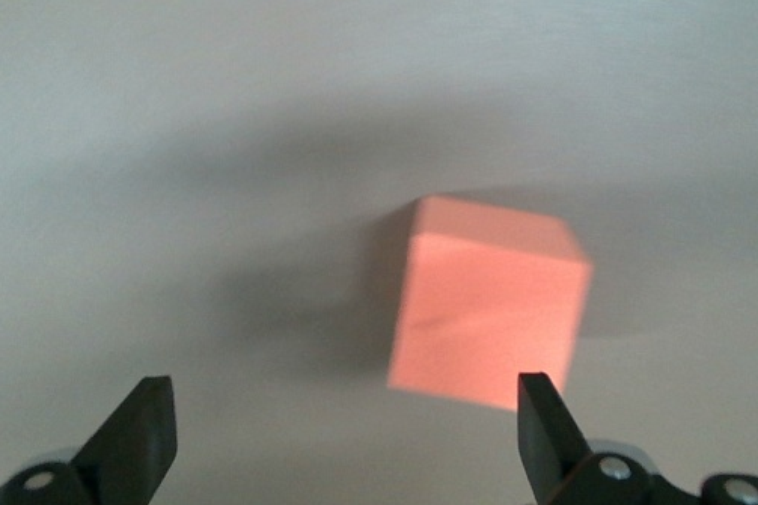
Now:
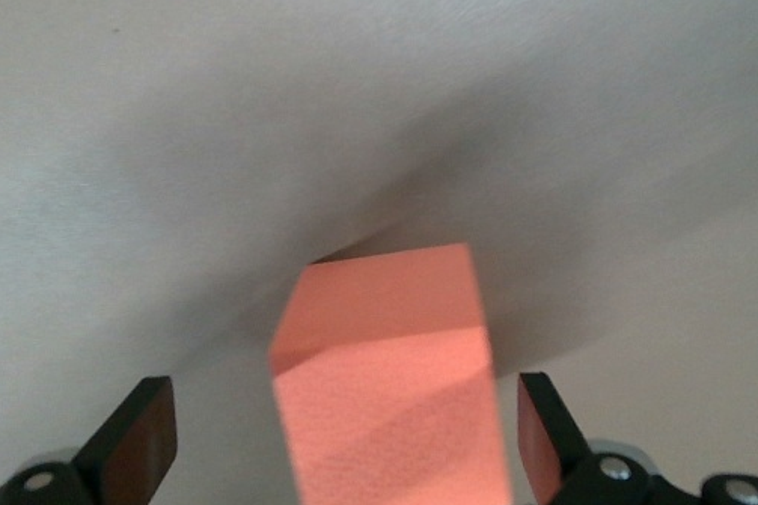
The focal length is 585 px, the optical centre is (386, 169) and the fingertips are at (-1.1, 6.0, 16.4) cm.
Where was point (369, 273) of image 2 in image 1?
[485, 211]
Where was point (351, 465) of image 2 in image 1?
[450, 339]
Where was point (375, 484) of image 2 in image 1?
[461, 363]
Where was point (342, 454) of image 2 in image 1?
[447, 324]
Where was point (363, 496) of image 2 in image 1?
[448, 369]
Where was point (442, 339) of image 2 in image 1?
[552, 265]
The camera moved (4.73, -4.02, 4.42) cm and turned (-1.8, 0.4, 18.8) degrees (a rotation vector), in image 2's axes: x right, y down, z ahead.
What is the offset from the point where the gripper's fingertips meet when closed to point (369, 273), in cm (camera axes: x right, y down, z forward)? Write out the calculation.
In image 1: (485, 211)
Lens distortion: small
With the camera's turn undone = (485, 211) rotated by (1.8, -0.4, -18.8) degrees = (486, 159)
Shift in x = 486 - 369 = 117 px
Pixels from centre = 486 - 386 = 100 px
Depth = (focal length * move right - pixels from centre * move ahead) / shift = (585 * 4.73 - 100 * 4.42) / 117 = (2767.05 - 442) / 117 = 2325.05 / 117 = 19.9 cm
Right of the camera = (x - centre x) * depth / focal length = (369 - 386) * 19.9 / 585 = -0.6 cm
Down from the camera = (y - centre y) * depth / focal length = (273 - 169) * 19.9 / 585 = 3.5 cm
Offset = (right, down, depth) - fingertips = (-0.6, 3.5, 19.9) - (-1.1, 6.0, 16.4) = (0.5, -2.5, 3.5) cm
Between the fingers? no
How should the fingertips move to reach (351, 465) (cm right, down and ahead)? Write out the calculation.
In image 1: (450, 339)
Lens distortion: small
With the camera's turn undone = (450, 339) rotated by (1.8, -0.4, -18.8) degrees = (493, 291)
Shift in y = 291 - 465 = -174 px
Pixels from centre = 291 - 169 = 122 px
Depth = (focal length * move down - pixels from centre * move ahead) / shift = (585 * (-4.02) - 122 * 4.42) / (-174) = (-2351.7 - 539.24) / (-174) = -2890.94 / (-174) = 16.6 cm
Right of the camera = (x - centre x) * depth / focal length = (351 - 386) * 16.6 / 585 = -1.0 cm
Down from the camera = (y - centre y) * depth / focal length = (465 - 169) * 16.6 / 585 = 8.4 cm
Offset = (right, down, depth) - fingertips = (-1.0, 8.4, 16.6) - (-1.1, 6.0, 16.4) = (0.1, 2.4, 0.2) cm
Between the fingers? no
